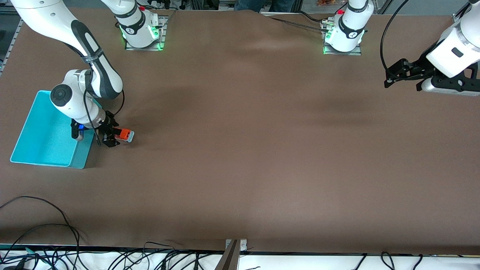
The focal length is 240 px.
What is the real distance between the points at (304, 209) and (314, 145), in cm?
27.8
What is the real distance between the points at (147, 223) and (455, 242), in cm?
123.1
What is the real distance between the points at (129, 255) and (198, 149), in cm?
48.7
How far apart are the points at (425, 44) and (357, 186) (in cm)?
85.9
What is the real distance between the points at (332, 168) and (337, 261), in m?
0.36
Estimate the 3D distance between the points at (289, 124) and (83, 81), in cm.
81.3
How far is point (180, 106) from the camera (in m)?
1.15
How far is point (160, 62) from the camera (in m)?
1.23
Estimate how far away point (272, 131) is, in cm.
111.0
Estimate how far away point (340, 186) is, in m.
1.03
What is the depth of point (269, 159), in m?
1.07
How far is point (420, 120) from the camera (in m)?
1.13
